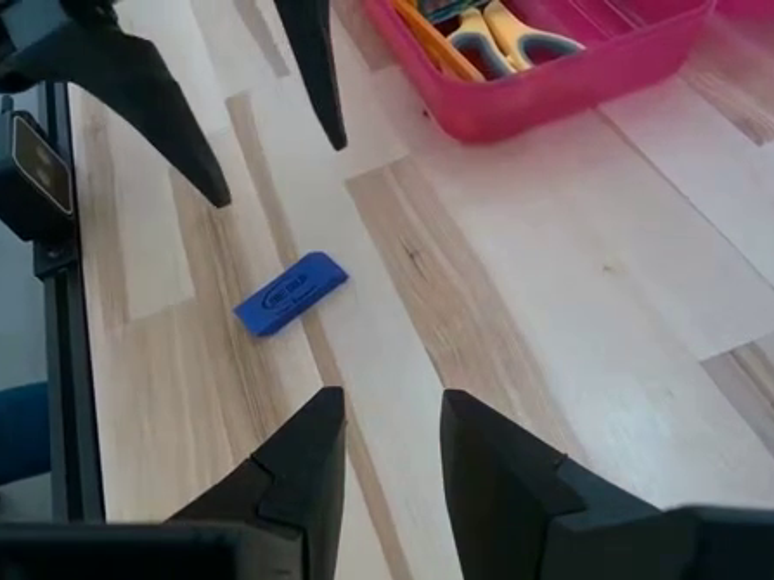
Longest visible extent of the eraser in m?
Looks like 0.050 m.
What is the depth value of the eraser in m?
0.252 m or so.
